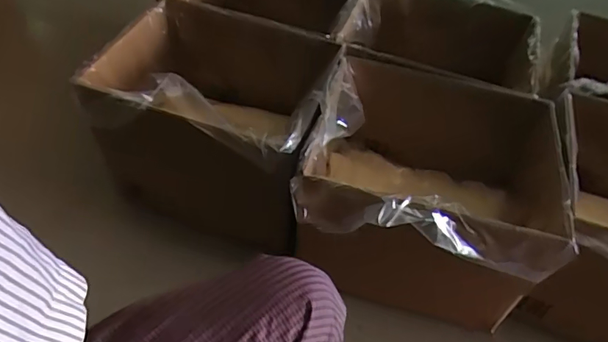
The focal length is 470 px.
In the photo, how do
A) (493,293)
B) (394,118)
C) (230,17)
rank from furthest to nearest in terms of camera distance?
1. (394,118)
2. (230,17)
3. (493,293)

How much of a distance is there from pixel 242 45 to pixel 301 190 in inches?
17.16

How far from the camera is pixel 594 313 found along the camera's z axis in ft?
2.582

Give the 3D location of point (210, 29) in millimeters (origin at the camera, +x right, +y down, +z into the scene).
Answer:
(-192, -291, 971)

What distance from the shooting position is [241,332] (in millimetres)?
386

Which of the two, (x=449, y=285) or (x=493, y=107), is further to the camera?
(x=493, y=107)

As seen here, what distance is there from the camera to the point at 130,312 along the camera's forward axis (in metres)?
0.404

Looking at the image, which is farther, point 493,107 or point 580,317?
point 493,107

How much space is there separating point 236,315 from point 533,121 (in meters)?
0.772

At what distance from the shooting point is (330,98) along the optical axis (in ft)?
2.521

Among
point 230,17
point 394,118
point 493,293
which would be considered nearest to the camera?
point 493,293

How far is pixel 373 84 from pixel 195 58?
409 millimetres

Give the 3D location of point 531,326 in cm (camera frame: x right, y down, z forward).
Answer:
(41.6, 28.3, 84.3)

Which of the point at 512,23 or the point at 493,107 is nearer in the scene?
the point at 493,107

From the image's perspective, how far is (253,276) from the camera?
1.384 ft

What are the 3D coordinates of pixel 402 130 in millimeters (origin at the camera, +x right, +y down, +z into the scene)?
(215, -88, 1013)

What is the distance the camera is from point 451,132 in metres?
0.995

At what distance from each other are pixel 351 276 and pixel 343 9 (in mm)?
557

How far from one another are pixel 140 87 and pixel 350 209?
0.404 metres

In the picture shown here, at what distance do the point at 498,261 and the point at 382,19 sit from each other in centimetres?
61.8

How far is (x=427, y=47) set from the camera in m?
1.133

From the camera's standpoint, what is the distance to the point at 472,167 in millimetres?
1029

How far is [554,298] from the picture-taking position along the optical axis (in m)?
0.806
